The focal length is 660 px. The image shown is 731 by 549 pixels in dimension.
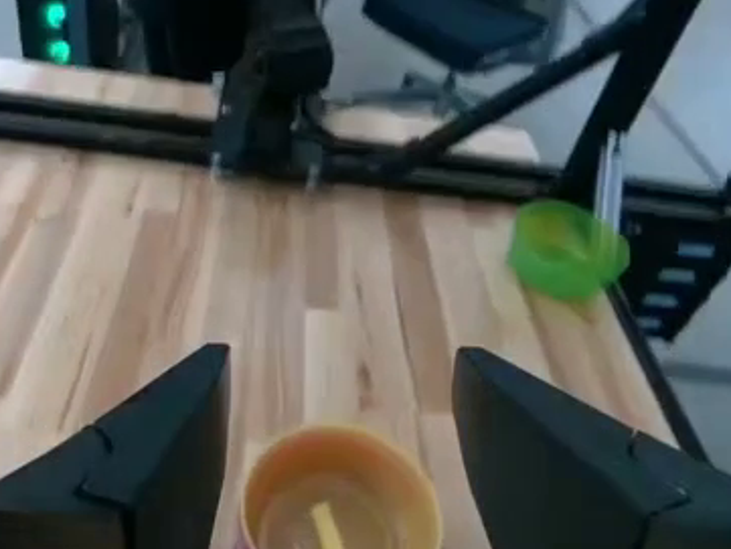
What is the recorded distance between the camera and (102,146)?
27.81 inches

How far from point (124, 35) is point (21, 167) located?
1.55m

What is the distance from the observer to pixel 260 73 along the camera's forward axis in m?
0.67

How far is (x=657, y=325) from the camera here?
0.94 m

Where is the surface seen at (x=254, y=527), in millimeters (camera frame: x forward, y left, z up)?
(399, 69, -155)

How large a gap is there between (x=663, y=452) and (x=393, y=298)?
569 mm

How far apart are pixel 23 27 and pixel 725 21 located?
164.02 inches

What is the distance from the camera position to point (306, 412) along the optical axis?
0.52 metres

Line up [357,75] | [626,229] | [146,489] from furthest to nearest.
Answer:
[357,75] → [626,229] → [146,489]

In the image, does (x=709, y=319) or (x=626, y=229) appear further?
(x=709, y=319)

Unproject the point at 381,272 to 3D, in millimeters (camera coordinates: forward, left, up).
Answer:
(666, -14, 2)

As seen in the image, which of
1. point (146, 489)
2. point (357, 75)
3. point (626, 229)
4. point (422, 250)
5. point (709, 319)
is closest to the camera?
point (146, 489)

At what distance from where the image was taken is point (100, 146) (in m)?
0.71

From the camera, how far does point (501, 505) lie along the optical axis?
90 mm

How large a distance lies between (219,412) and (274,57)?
0.60 metres

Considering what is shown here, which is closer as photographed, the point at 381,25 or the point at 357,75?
the point at 381,25

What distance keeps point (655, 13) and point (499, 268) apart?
0.941 ft

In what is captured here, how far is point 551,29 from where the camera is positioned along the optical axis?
2.46 meters

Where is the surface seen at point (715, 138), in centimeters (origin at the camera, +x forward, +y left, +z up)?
(303.3, -152.3, 59.7)

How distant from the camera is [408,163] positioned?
2.521 ft

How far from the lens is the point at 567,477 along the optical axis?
0.236 feet

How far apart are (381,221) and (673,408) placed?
0.33 metres

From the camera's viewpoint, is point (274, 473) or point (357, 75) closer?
point (274, 473)
